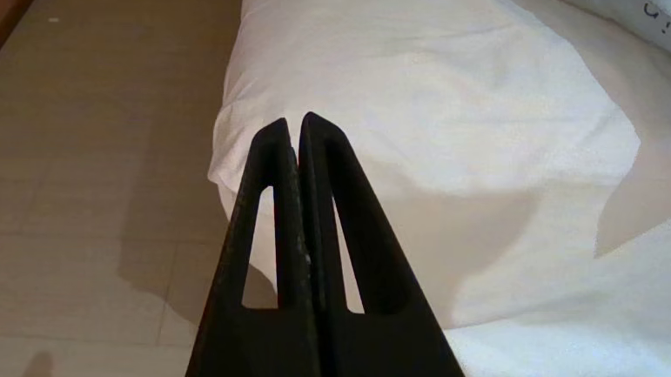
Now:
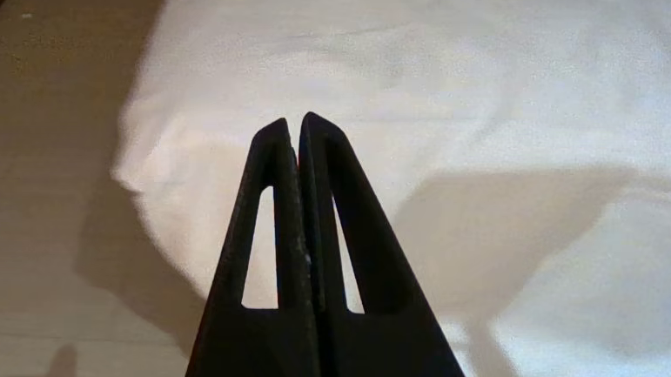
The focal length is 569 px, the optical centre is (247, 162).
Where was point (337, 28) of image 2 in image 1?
[438, 30]
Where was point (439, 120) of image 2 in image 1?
[549, 122]
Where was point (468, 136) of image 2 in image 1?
[579, 137]
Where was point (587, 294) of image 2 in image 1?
out of view
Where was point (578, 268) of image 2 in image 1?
out of view
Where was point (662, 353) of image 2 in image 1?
out of view
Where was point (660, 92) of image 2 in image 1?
out of view
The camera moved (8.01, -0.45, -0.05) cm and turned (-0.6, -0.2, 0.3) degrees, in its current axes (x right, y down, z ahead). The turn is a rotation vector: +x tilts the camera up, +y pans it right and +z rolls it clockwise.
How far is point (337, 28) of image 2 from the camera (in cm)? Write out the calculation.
Same point in image 1: (438, 30)
Lens distortion: small
With the camera's turn undone = (438, 30) rotated by (0.6, 0.2, -0.3) degrees = (440, 23)
Parallax in x = 440 - 337 = 103 px
Pixels from centre = 440 - 247 = 193 px
Depth = (focal length * move right - pixels from centre * move ahead) / parallax = (569 * 8.01 - 193 * (-0.05)) / 103 = (4557.69 - (-9.65)) / 103 = 4567.34 / 103 = 44.3 cm
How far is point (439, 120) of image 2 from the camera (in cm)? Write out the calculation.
Same point in image 1: (549, 122)
Lens distortion: small
With the camera's turn undone = (549, 122) rotated by (0.6, 0.2, -0.3) degrees = (552, 114)
Parallax in x = 552 - 439 = 113 px
Pixels from centre = 552 - 247 = 305 px
Depth = (focal length * move right - pixels from centre * move ahead) / parallax = (569 * 8.01 - 305 * (-0.05)) / 113 = (4557.69 - (-15.25)) / 113 = 4572.94 / 113 = 40.5 cm
